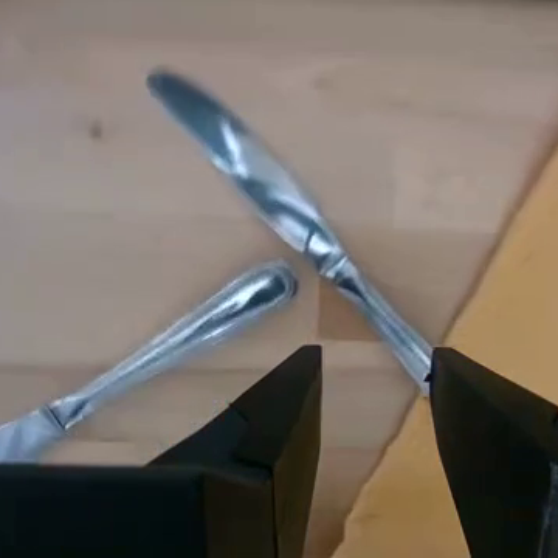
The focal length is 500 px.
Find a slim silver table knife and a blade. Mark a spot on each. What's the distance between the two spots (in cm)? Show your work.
Slim silver table knife: pixel (241, 157), depth: about 20.6 cm
Blade: pixel (17, 440), depth: about 20.7 cm
Gap across the image: about 15.0 cm
Depth gap = 20.7 - 20.6 = 0.1 cm
Total distance = sqrt(gap across the image^2 + depth gap^2) = sqrt(15.0^2 + 0.1^2) = 15.0 cm
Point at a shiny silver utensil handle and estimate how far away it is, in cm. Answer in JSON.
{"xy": [409, 347], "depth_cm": 21.2}
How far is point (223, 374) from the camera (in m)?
0.210
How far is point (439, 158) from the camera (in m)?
0.209
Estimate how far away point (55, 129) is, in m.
0.202
